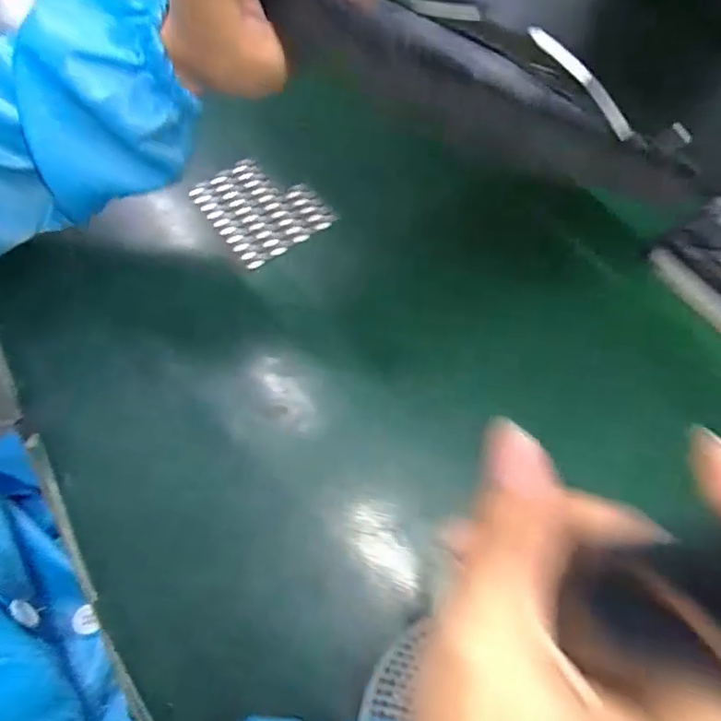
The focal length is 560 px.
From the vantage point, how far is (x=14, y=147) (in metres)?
0.326

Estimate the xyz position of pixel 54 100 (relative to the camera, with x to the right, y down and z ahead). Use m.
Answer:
(-0.161, -0.137, 0.294)

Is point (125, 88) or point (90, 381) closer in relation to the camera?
point (125, 88)

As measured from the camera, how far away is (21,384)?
374mm

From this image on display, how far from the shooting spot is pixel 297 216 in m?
0.427

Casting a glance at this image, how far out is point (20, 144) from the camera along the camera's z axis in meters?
0.324

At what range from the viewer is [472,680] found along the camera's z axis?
0.452 feet

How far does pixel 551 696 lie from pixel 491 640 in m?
0.017

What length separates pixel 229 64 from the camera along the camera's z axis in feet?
0.875

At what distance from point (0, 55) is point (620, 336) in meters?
0.425

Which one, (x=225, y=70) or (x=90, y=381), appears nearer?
(x=225, y=70)

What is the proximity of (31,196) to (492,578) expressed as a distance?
35.6 centimetres

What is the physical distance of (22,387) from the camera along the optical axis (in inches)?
14.67

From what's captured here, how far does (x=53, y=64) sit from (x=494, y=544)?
303 millimetres

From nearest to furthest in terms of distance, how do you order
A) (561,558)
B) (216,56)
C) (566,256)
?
(561,558)
(216,56)
(566,256)

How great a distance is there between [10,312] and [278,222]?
0.204 metres

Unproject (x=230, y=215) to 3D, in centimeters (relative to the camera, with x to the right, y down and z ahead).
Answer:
(-10.1, -11.2, 43.2)

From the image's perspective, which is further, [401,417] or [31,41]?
[401,417]

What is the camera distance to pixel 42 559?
1.233 ft

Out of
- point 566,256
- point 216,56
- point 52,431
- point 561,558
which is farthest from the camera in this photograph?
point 566,256

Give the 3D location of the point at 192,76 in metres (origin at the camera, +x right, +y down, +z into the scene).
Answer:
(-0.085, -0.144, 0.283)

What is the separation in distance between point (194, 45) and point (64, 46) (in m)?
0.073

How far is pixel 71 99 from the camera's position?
28.9cm
